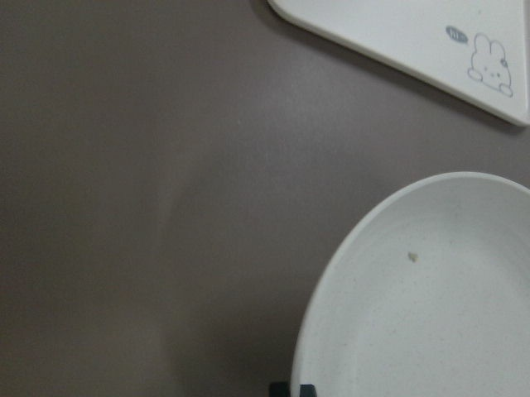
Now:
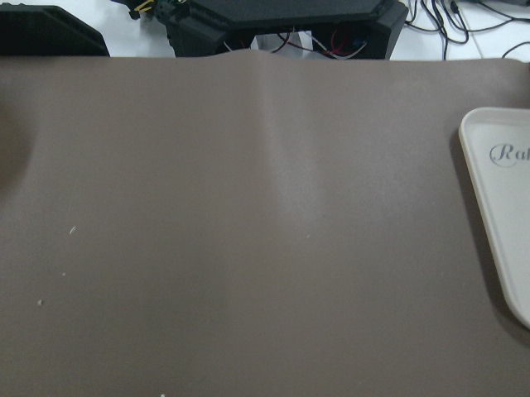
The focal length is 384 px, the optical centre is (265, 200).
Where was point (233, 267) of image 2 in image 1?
out of view
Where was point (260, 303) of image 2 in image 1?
out of view
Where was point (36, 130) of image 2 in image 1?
out of view
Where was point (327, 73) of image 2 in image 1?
out of view
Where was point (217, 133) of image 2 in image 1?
out of view
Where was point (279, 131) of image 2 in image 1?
out of view
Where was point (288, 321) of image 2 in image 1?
out of view
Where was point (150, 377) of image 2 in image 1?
out of view
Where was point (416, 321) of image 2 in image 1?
out of view
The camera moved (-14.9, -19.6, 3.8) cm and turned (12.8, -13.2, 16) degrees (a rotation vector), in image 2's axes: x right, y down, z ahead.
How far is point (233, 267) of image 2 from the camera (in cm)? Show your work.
In image 1: out of view, so can't triangulate
Depth by eye ≈ 30.6 cm
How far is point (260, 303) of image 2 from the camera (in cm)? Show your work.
In image 1: out of view, so can't triangulate
Depth by eye ≈ 29.3 cm
